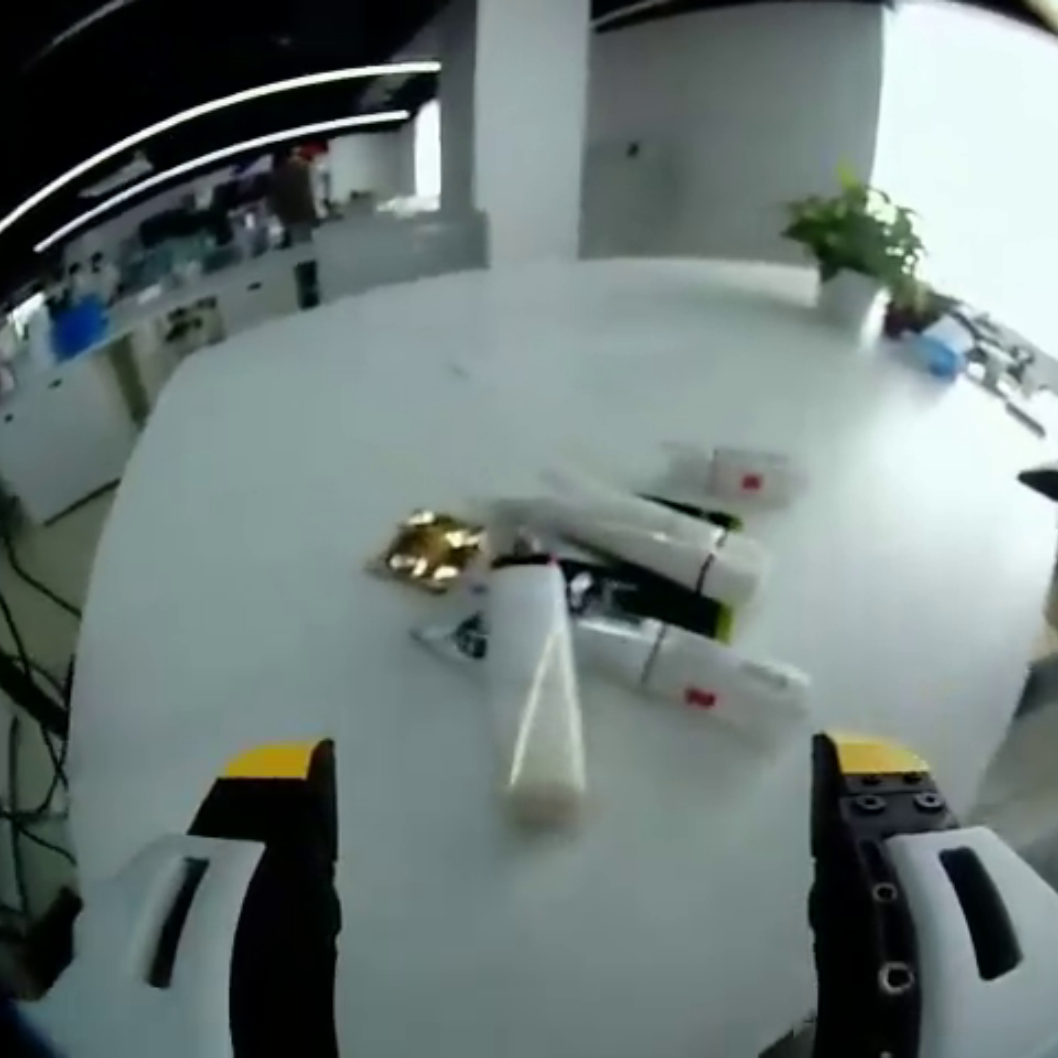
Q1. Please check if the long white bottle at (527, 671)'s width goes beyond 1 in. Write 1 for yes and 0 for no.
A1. 1

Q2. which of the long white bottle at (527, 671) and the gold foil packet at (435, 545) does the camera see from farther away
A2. The gold foil packet.

